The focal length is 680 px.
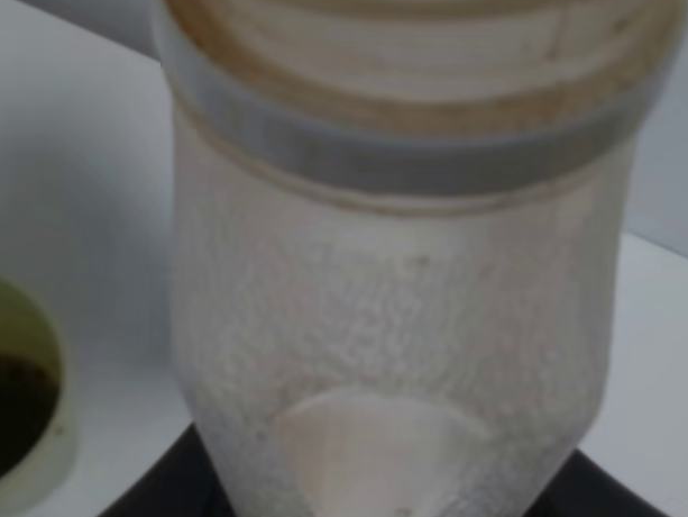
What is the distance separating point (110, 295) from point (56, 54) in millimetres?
159

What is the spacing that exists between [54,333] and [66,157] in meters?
0.103

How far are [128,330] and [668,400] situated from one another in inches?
11.94

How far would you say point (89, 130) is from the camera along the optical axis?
39.0 cm

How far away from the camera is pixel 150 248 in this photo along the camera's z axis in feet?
1.205

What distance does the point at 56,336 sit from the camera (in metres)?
0.332

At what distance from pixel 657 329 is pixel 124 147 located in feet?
1.102

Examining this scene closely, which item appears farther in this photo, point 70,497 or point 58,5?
point 58,5

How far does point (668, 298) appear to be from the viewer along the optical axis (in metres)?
0.438

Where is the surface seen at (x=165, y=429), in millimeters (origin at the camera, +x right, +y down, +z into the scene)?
(-85, 81, 327)

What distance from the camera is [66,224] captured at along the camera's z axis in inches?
14.19

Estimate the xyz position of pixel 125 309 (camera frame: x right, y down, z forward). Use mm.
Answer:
(-111, 26, 348)

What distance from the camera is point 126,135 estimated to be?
395mm

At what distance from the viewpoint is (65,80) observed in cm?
40.1

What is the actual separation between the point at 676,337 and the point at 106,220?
1.124 ft

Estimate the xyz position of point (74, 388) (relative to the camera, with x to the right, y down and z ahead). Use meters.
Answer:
(-0.126, 0.061, 0.323)

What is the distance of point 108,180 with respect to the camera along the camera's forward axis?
37.9cm

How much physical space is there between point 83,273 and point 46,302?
23 millimetres

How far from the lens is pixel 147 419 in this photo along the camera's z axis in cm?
32.6
